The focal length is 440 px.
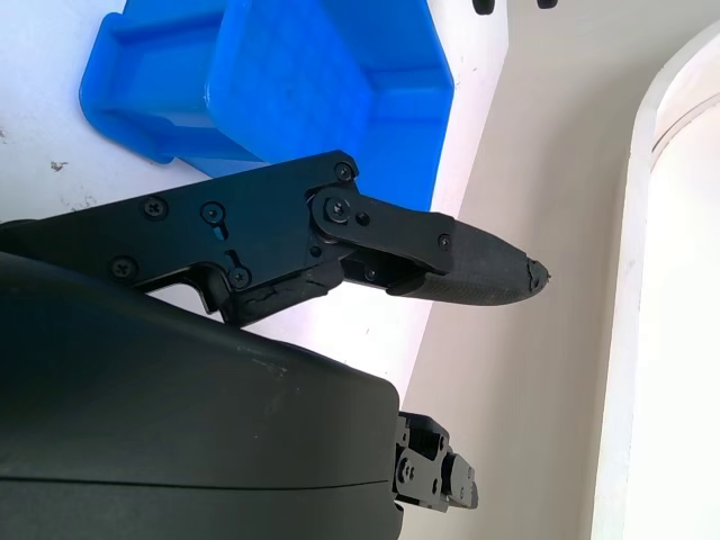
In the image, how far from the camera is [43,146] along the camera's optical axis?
15.2cm

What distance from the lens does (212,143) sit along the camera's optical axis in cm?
17.5

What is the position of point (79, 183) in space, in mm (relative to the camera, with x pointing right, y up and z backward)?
(-109, 33, -164)

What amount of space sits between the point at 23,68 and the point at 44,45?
12 millimetres

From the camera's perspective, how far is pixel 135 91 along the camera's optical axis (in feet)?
0.53

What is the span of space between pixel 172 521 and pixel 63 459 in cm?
1.7

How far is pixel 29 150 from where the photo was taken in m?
0.15

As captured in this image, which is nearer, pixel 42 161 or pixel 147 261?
pixel 147 261

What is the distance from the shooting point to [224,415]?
0.06m

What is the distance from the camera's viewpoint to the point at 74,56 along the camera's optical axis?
6.27 inches

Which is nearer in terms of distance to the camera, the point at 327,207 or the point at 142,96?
the point at 327,207

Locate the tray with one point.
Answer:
(315, 80)

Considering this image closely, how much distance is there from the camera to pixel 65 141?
0.16m

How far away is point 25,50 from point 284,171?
0.421 ft

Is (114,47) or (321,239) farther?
(114,47)

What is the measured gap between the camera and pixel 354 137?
34.7 cm

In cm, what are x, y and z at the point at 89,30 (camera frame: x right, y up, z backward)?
(-10.4, 9.0, -16.3)

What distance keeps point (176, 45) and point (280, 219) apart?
11.5cm
